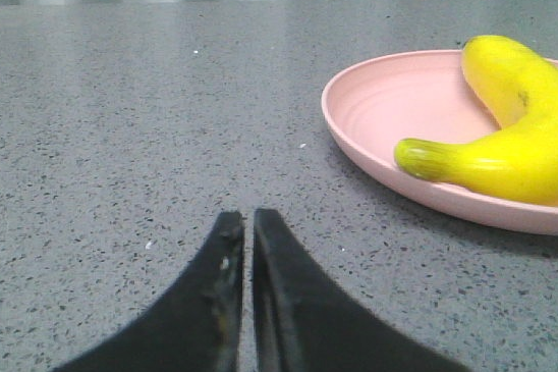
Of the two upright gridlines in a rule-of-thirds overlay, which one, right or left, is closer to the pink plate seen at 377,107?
right
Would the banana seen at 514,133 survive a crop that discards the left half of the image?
yes
